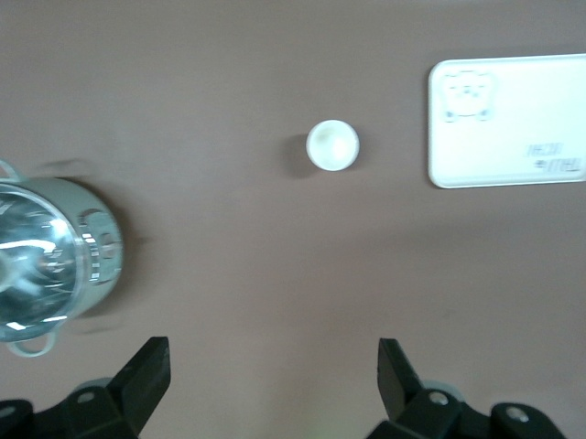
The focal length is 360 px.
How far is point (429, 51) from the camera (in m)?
0.615
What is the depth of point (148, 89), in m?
0.614
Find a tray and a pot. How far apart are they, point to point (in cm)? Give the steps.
Tray: pixel (508, 120), depth ≈ 63.2 cm
Pot: pixel (50, 265), depth ≈ 58.3 cm
Difference across the image ≈ 82.9 cm
Depth difference = 63.2 - 58.3 = 4.9 cm
Straight-line distance = √(difference across the image² + depth difference²) = √(82.9² + 4.9²) = 83.0 cm
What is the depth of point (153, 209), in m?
0.644
